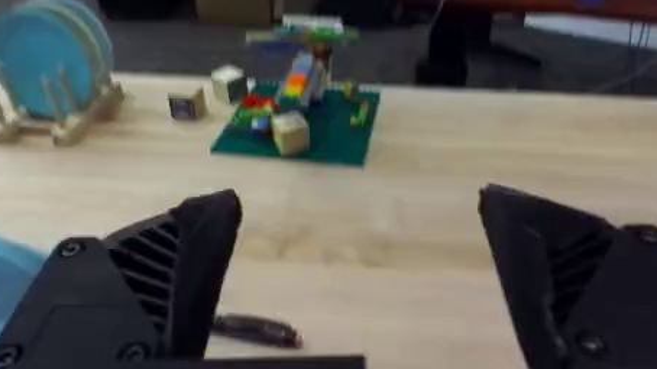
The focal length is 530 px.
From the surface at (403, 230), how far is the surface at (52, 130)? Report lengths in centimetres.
37.7 centimeters
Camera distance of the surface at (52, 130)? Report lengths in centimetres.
56.1 centimeters
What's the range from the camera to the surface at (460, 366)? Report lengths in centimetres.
34.9 centimeters
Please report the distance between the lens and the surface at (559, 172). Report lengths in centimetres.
51.3 centimeters
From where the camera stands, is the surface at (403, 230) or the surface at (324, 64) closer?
the surface at (403, 230)
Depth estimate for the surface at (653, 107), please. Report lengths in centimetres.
61.2 centimeters
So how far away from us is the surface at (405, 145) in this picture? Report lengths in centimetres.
55.6 centimeters
